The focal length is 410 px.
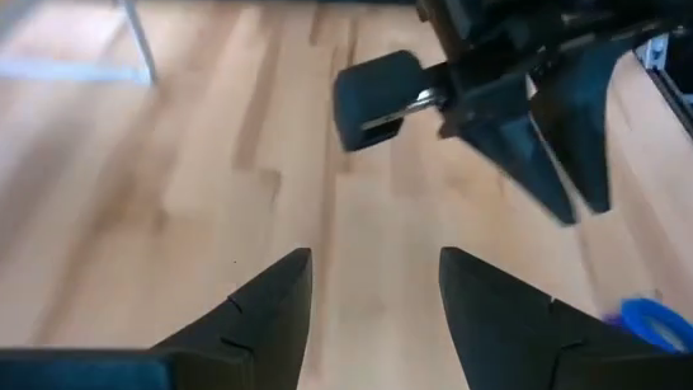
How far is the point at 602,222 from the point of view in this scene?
0.311 m

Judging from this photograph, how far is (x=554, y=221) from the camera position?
30.9cm

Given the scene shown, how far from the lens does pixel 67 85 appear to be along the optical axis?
39.3 cm

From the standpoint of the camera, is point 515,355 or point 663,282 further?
point 663,282

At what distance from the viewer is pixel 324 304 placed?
10.44 inches

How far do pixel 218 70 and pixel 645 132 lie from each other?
409 millimetres

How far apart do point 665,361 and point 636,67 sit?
0.505 meters

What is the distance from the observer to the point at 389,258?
28.7cm

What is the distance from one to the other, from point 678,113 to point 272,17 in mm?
433

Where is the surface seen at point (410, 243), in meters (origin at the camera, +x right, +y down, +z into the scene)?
(0.046, 0.034, 0.295)

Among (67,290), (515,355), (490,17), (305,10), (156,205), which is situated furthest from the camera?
(305,10)

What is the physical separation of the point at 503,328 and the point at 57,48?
524mm

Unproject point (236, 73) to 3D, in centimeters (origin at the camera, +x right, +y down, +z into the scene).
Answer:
(-11.1, -12.3, 41.1)

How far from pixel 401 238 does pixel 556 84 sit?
143 mm

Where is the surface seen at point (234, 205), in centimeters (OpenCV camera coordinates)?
(-8.6, 0.8, 31.2)

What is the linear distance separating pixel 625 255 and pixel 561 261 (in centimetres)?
4.7

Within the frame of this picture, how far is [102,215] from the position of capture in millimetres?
302

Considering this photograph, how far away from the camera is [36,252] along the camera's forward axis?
28.1 cm

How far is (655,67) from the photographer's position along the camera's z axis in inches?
17.12

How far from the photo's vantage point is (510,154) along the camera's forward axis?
0.198 meters

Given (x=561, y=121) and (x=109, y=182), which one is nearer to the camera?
(x=561, y=121)

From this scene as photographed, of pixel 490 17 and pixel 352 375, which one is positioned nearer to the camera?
pixel 490 17

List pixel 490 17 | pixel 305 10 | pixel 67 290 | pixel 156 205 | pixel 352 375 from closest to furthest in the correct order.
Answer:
pixel 490 17 → pixel 352 375 → pixel 67 290 → pixel 156 205 → pixel 305 10
